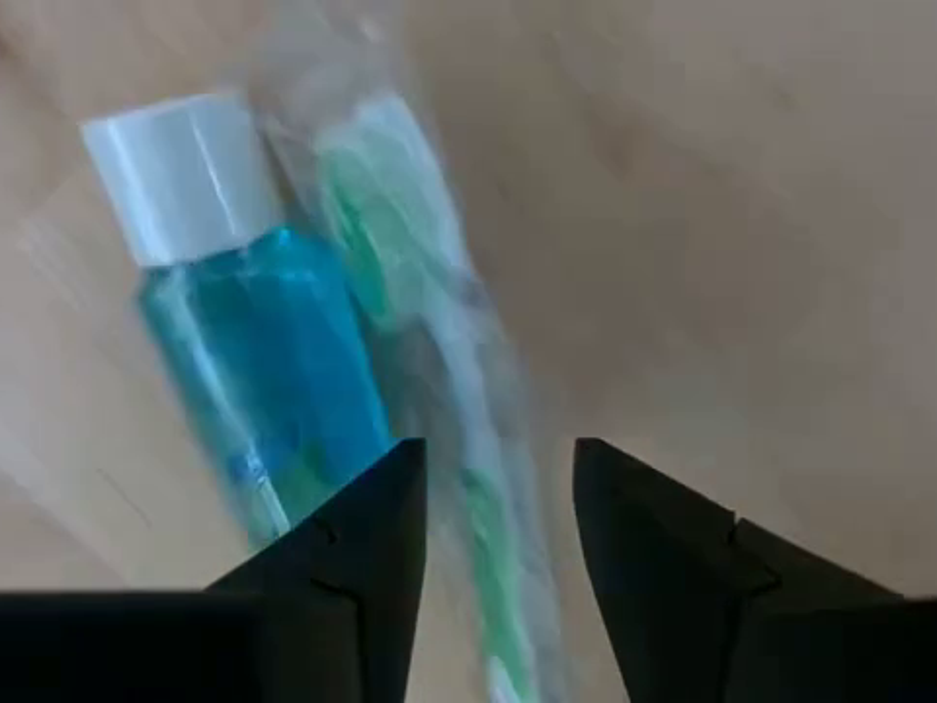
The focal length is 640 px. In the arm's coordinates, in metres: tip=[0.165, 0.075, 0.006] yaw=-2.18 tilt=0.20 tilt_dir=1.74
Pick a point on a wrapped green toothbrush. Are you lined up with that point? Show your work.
Wrapped green toothbrush: pixel (418, 352)
Going straight down, the gripper lands at: (505, 412)
Offset right in the image ≈ -0.016 m
Offset up in the image ≈ 0.013 m
Image right, in the arm's axes = (cos(yaw), sin(yaw)) = (cos(-2.18), sin(-2.18)) = (-0.572, -0.820)
Image up, in the arm's axes = (-sin(yaw), cos(yaw)) = (0.820, -0.572)
Move = offset right · image right + offset up · image up = -0.016 · (-0.572, -0.820) + 0.013 · (0.820, -0.572) = (0.020, 0.006) m
New position = tip + move = (0.165, 0.075) + (0.020, 0.006) = (0.185, 0.081) m
Distance to move = √(0.020² + 0.006²) = 0.021 m
Lined up (within 0.02 m)? 0.021 ≥ 0.02, so no
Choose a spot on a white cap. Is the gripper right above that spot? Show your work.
White cap: pixel (188, 180)
Going straight down, the gripper lands at: (505, 412)
Offset right in the image ≈ -0.052 m
Offset up in the image ≈ 0.045 m
Image right, in the arm's axes = (cos(yaw), sin(yaw)) = (cos(-2.18), sin(-2.18)) = (-0.572, -0.820)
Image up, in the arm's axes = (-sin(yaw), cos(yaw)) = (0.820, -0.572)
Move = offset right · image right + offset up · image up = -0.052 · (-0.572, -0.820) + 0.045 · (0.820, -0.572) = (0.067, 0.017) m
New position = tip + move = (0.165, 0.075) + (0.067, 0.017) = (0.232, 0.092) m
Distance to move = √(0.067² + 0.017²) = 0.069 m
Lined up (within 0.02 m)? 0.069 ≥ 0.02, so no
